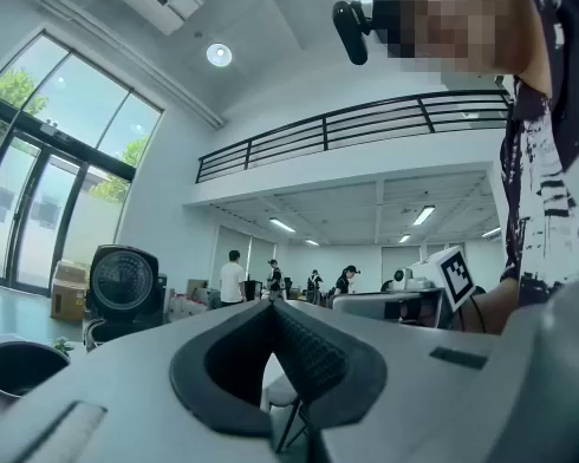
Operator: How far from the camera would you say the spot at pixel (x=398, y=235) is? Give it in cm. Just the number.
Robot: 545.5
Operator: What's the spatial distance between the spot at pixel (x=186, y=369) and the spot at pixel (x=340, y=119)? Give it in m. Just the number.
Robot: 3.158
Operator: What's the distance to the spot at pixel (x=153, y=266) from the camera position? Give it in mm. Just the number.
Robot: 583
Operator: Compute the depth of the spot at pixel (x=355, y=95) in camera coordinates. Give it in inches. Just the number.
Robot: 100.1
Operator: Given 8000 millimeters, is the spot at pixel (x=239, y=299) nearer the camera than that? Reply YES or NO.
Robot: YES
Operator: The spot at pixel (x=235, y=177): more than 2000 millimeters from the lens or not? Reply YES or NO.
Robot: YES
